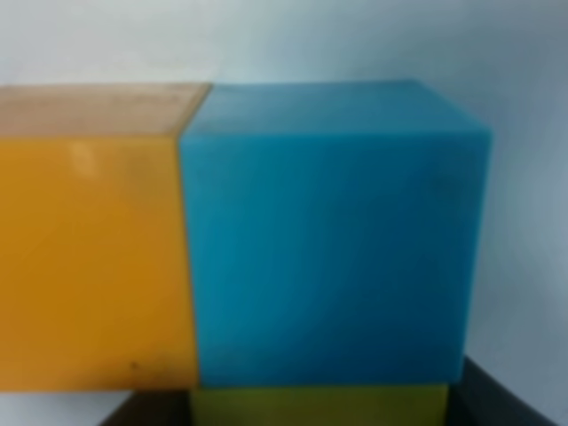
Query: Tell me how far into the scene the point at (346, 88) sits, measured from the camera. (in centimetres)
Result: 10.2 cm or so.
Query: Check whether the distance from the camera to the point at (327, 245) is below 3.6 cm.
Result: Nope.
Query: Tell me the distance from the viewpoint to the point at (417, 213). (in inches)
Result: Looks like 3.0 in.
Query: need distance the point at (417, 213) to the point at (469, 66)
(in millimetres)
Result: Somewhere around 47 mm.
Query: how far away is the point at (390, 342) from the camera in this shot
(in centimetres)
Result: 8.3 cm, roughly.
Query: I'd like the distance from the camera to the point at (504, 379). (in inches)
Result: 4.3 in or so.
